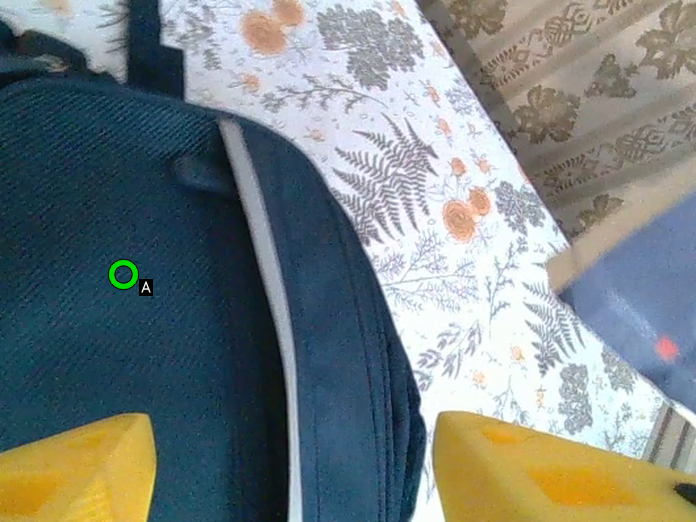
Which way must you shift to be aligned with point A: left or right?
left
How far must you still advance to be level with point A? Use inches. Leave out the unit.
3.4
